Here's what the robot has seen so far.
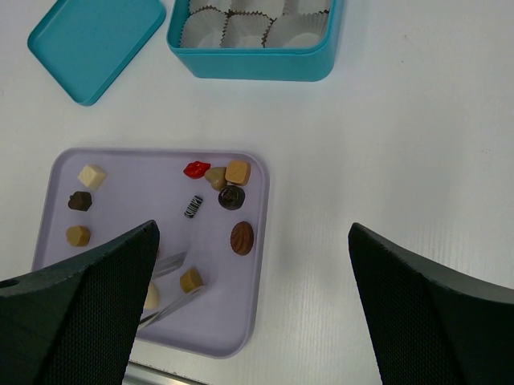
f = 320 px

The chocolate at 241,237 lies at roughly 33.2cm from the camera.
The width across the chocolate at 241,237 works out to 2.4cm.
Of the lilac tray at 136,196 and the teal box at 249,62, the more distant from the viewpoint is the lilac tray.
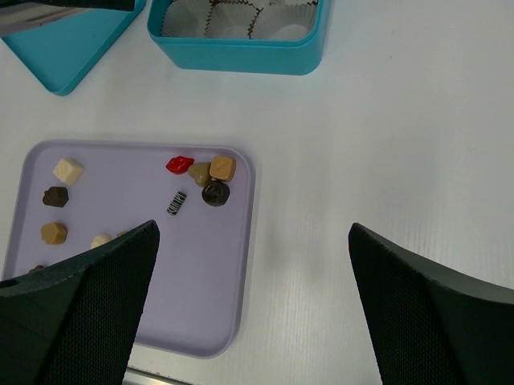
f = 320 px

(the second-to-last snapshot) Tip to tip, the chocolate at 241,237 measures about 3.5cm.
